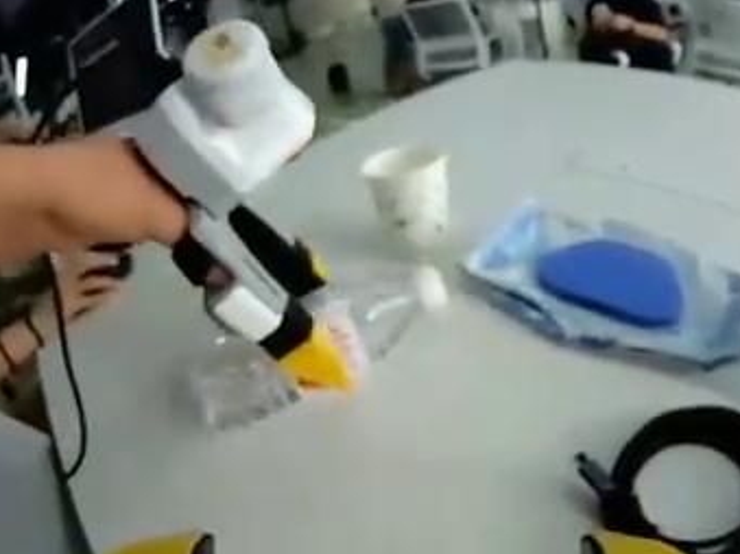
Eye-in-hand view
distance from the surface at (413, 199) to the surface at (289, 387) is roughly 17.3 centimeters
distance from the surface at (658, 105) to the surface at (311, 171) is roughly 56.5 centimeters
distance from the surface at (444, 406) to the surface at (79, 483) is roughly 27.6 centimeters
